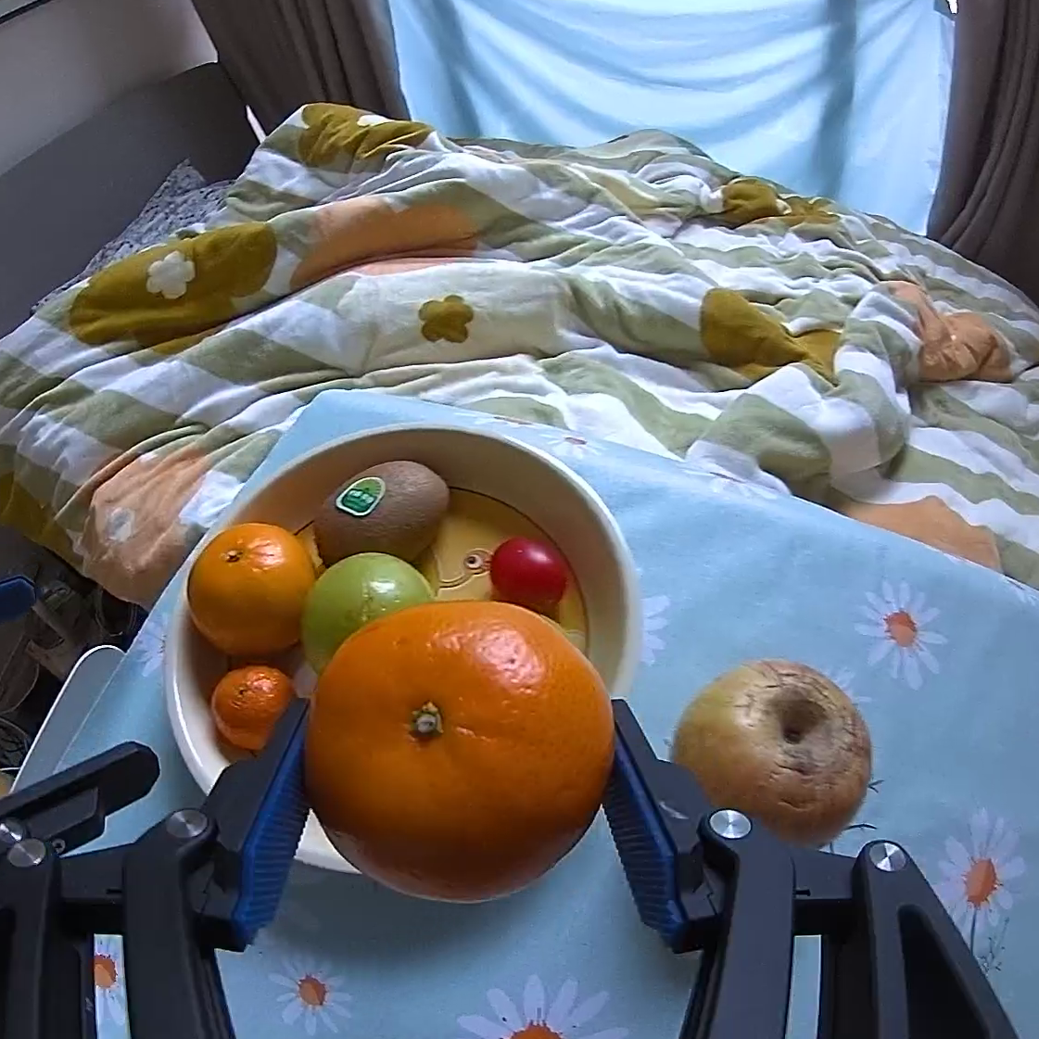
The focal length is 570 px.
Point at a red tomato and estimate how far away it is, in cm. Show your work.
Location: (525, 569)
Edge pixels: (491, 560), (567, 585)
Size in the image = sqrt((567 - 491)^2 + (585 - 560)^2) = 80 px
Actual size ≈ 3.2 cm
Depth = focal length * actual size / size in the image = 570 * 3.2 / 80 = 22.8 cm
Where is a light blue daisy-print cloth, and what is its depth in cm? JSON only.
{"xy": [531, 1013], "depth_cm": 16.2}
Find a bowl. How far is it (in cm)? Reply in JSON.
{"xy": [475, 461], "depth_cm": 26.6}
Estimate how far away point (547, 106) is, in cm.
102.3
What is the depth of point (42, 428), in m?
0.653
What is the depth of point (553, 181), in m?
0.690
